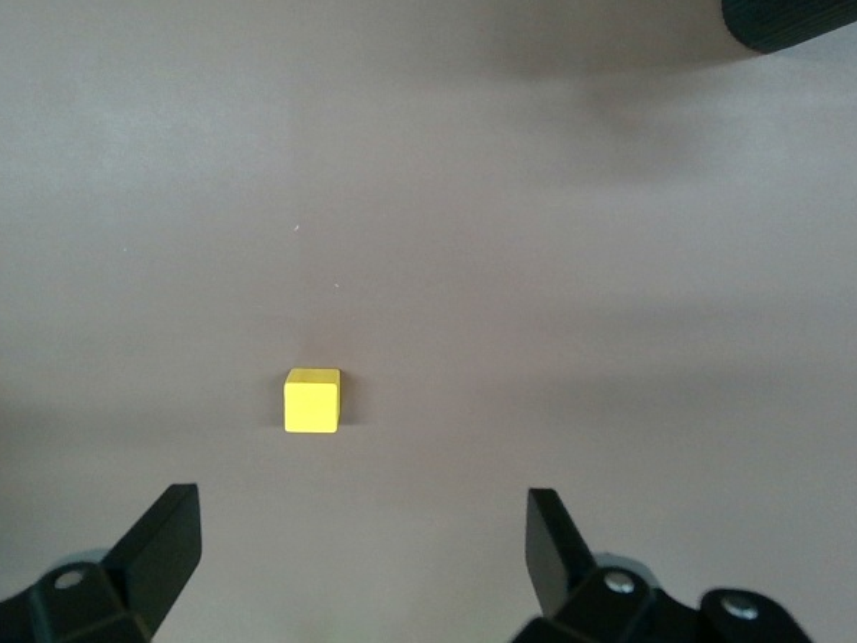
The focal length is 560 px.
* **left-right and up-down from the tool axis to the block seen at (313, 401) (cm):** left: 7.3 / down: 7.8
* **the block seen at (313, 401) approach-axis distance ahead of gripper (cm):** 35.6
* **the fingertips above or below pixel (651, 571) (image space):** above
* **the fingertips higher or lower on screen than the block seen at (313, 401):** lower
